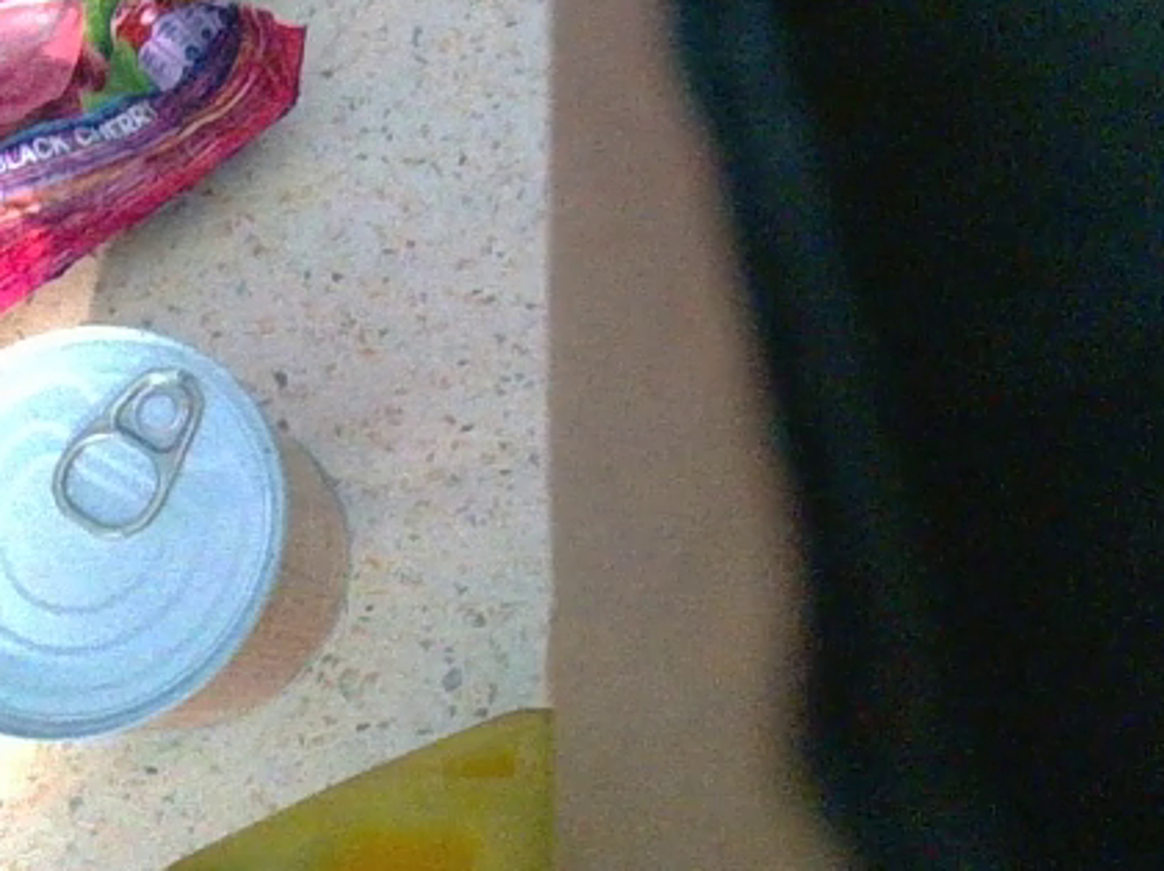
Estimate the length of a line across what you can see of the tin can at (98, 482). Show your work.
Actual size ~ 7.3 cm
Edge pixels: (77, 331), (132, 725)
Apparent size = sqrt((132 - 77)**2 + (725 - 331)**2) = 398 px
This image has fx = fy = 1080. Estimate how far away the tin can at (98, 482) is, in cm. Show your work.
Depth = focal length * actual size / apparent size = 1080 * 7.3 / 398 = 19.8 cm
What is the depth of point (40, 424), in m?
0.198
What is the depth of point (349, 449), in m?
0.261
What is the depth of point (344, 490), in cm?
25.8
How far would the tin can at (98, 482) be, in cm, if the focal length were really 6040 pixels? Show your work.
Depth = focal length * actual size / apparent size = 6040 * 7.3 / 398 = 110.8 cm
